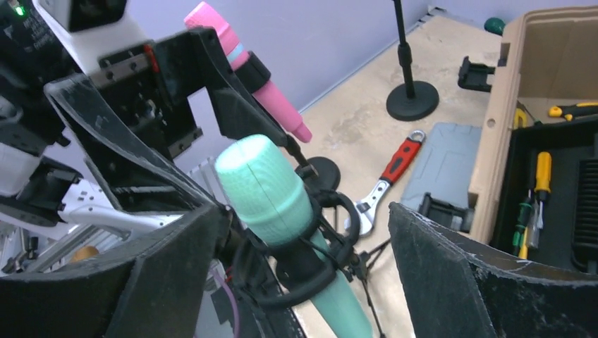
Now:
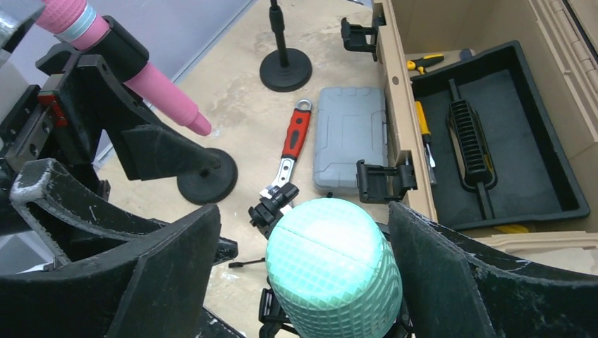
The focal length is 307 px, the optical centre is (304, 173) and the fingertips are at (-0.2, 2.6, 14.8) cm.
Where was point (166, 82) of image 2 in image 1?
[280, 95]
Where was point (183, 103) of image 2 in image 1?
[290, 114]
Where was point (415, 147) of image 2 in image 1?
[484, 193]
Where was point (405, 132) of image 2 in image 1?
[481, 175]
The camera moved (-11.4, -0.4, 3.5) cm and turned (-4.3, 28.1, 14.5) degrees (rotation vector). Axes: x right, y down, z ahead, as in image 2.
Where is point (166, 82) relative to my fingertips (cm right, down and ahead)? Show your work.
Match in image 1: (280, 95)
Lens distortion: small
Corrected for the turn = (280, 95) rotated by (4.3, -28.1, -14.5) degrees = (78, 84)
Shift in x = 78 − 166 = -88 px
Pixels from centre = 78 − 304 = -226 px
Depth = (focal length × move right − pixels from centre × move ahead) / shift = (307 × (-11.4) − (-226) × 3.5) / (-88) = (-3499.8 − (-791)) / (-88) = -2708.8 / (-88) = 30.8 cm
Right of the camera ≈ -14.0 cm
Down from the camera ≈ -9.3 cm
From the fingertips = (right, down, depth) − fingertips = (-14.0, -9.3, 30.8) − (-0.2, 2.6, 14.8) = (-13.8, -11.9, 16.0) cm
Would the fingertips close on that exact spot? no
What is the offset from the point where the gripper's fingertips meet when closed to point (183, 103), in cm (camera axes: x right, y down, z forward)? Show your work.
Match in image 1: (290, 114)
Lens distortion: small
Corrected for the turn = (290, 114) rotated by (4.3, -28.1, -14.5) degrees = (99, 105)
Shift in x = 99 − 183 = -84 px
Pixels from centre = 99 − 304 = -205 px
Depth = (focal length × move right − pixels from centre × move ahead) / shift = (307 × (-11.4) − (-205) × 3.5) / (-84) = (-3499.8 − (-717.5)) / (-84) = -2782.3 / (-84) = 33.1 cm
Right of the camera = (x − centre x) × depth / focal length = (183 − 304) × 33.1 / 307 = -13.0 cm
Down from the camera = (y − centre y) × depth / focal length = (103 − 173) × 33.1 / 307 = -7.5 cm
From the fingertips = (right, down, depth) − fingertips = (-13.0, -7.5, 33.1) − (-0.2, 2.6, 14.8) = (-12.8, -10.1, 18.3) cm
Would the fingertips close on that exact spot? no
